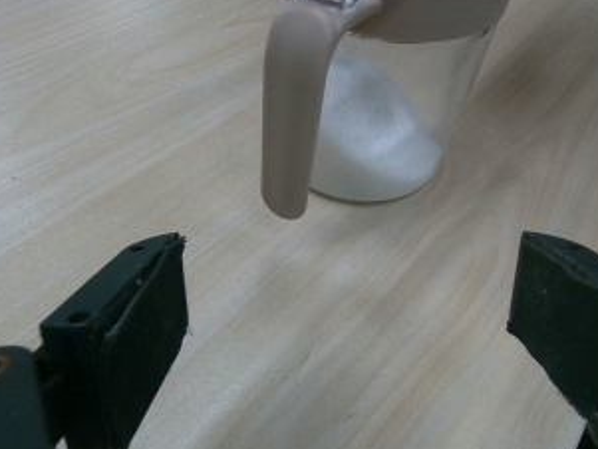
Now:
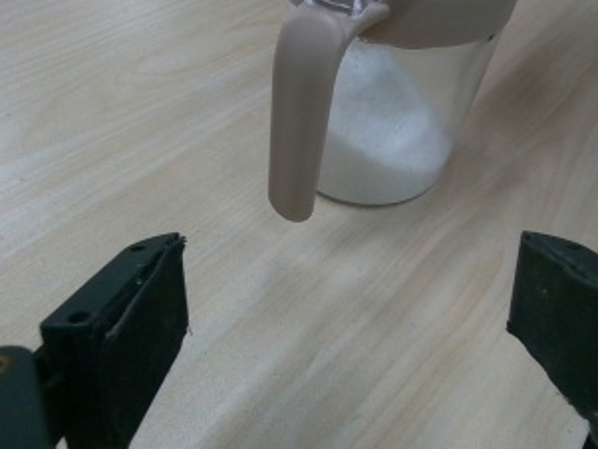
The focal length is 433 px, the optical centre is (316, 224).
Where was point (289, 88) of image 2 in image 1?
[280, 84]
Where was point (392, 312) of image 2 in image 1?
[387, 310]
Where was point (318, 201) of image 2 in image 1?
[312, 199]
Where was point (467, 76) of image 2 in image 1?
[462, 71]
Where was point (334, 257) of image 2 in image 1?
[329, 254]
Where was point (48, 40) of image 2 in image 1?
[40, 37]
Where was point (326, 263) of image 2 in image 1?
[321, 260]
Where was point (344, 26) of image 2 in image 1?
[335, 21]
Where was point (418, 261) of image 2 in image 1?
[413, 258]
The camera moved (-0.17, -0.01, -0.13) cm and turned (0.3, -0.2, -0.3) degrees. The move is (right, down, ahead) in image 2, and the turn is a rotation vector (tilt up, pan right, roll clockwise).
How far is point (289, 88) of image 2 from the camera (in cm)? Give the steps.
Same point in image 1: (280, 84)
Lens distortion: small
With the camera's turn undone = (280, 84) rotated by (-0.3, 0.2, 0.3) degrees = (282, 86)
Disparity in x = 282 − 289 = -7 px, too small to triangulate
Estimated depth ≈ 11.8 cm
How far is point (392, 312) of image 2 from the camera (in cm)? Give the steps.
Same point in image 1: (387, 310)
Lens distortion: small
With the camera's turn undone = (387, 310) rotated by (-0.3, 0.2, 0.3) degrees = (388, 313)
Disparity in x = 388 − 392 = -4 px, too small to triangulate
Estimated depth ≈ 16.2 cm
